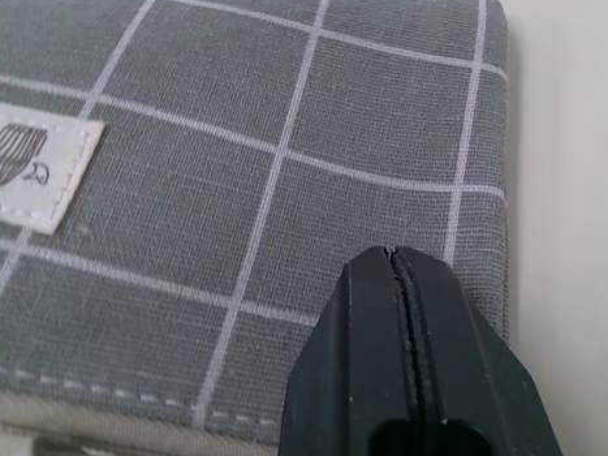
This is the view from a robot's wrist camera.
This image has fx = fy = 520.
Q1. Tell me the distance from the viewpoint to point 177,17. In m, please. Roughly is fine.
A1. 0.13

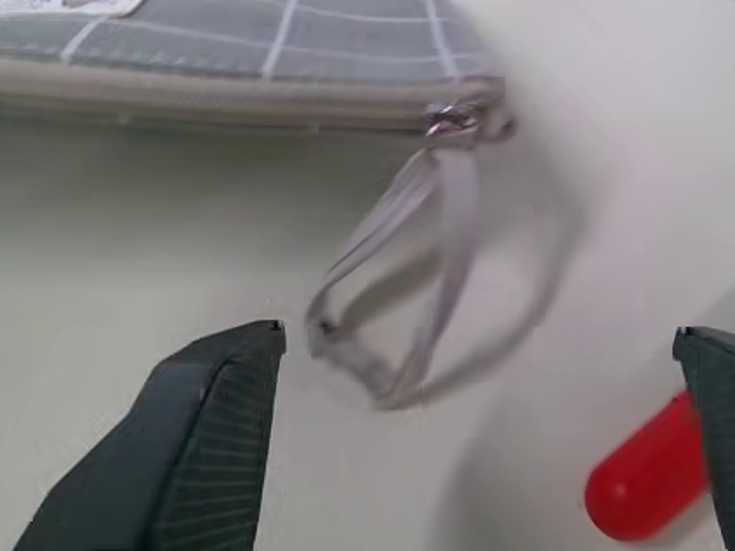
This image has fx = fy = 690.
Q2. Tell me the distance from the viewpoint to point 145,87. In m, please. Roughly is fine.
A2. 0.14

